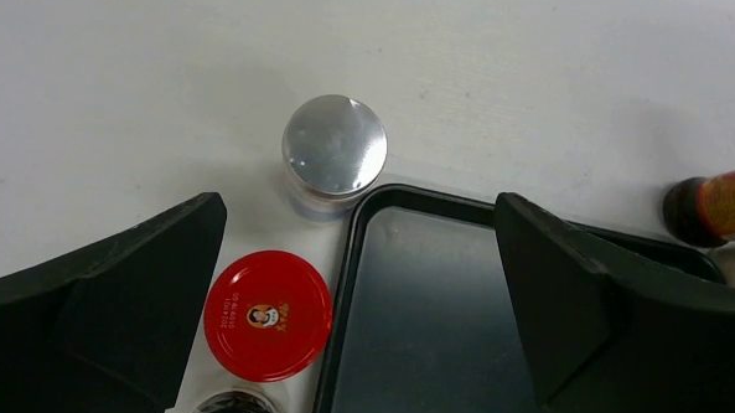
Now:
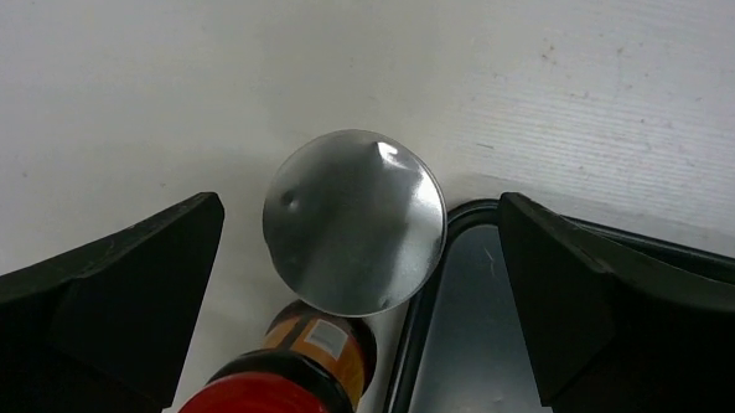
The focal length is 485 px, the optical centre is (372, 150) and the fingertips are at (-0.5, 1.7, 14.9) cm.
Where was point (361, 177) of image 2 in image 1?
[342, 117]
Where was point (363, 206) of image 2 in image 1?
[345, 132]
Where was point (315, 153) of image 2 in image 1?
[314, 104]
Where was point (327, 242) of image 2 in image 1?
[325, 152]
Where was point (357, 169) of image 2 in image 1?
[339, 112]
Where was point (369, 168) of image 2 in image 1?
[346, 112]
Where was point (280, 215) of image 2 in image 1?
[295, 138]
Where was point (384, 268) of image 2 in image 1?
[357, 166]
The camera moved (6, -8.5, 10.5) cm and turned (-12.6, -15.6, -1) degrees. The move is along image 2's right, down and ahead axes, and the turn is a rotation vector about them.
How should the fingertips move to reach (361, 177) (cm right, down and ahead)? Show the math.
Same point in image 1: (342, 117)
Lens distortion: small
With the camera's turn undone = (342, 117) rotated by (12.6, 15.6, 1) degrees = (479, 4)
Parallax in y = 4 - 177 = -173 px
Pixels from centre = 4 - 150 = -146 px
Depth = (focal length · move down - pixels from centre · move ahead) / parallax = (485 · (-8.5) - (-146) · 10.5) / (-173) = (-4122.5 - (-1533)) / (-173) = -2589.5 / (-173) = 15.0 cm
Right of the camera = (x - centre x) · depth / focal length = (361 - 372) · 15.0 / 485 = -0.3 cm
Down from the camera = (y - centre y) · depth / focal length = (177 - 150) · 15.0 / 485 = 0.8 cm
Offset = (right, down, depth) - fingertips = (-0.3, 0.8, 15.0) - (-0.5, 1.7, 14.9) = (0.2, -0.9, 0.1) cm
Between the fingers? maybe
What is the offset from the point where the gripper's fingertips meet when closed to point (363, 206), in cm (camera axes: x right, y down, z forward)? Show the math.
Same point in image 1: (345, 132)
Lens distortion: small
With the camera's turn undone = (345, 132) rotated by (12.6, 15.6, 1) degrees = (482, 21)
Parallax in y = 21 - 206 = -185 px
Pixels from centre = 21 - 150 = -129 px
Depth = (focal length · move down - pixels from centre · move ahead) / parallax = (485 · (-8.5) - (-129) · 10.5) / (-185) = (-4122.5 - (-1354.5)) / (-185) = -2768 / (-185) = 15.0 cm
Right of the camera = (x - centre x) · depth / focal length = (363 - 372) · 15.0 / 485 = -0.3 cm
Down from the camera = (y - centre y) · depth / focal length = (206 - 150) · 15.0 / 485 = 1.7 cm
Offset = (right, down, depth) - fingertips = (-0.3, 1.7, 15.0) - (-0.5, 1.7, 14.9) = (0.2, 0.0, 0.1) cm
Between the fingers? yes
